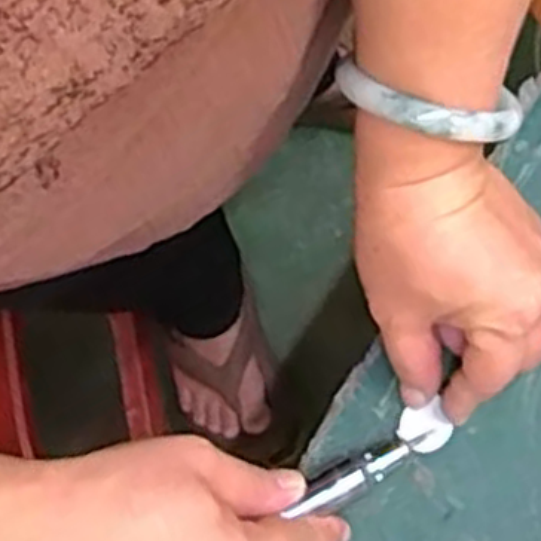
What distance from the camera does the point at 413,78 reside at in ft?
1.024

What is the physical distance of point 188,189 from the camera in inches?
13.90

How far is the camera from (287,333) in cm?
112.1

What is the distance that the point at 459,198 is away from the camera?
343mm

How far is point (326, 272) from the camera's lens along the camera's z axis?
44.91 inches

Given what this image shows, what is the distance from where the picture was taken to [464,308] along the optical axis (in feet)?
1.114

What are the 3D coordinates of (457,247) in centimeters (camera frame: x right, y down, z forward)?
(6.7, -0.8, 33.9)

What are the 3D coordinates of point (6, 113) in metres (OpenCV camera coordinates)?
(-0.043, -0.026, 0.159)

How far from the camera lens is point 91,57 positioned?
0.164 meters

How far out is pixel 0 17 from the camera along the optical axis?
0.477ft

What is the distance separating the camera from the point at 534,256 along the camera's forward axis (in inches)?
13.60

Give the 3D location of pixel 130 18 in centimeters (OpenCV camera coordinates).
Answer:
(-2.4, -4.2, 16.2)
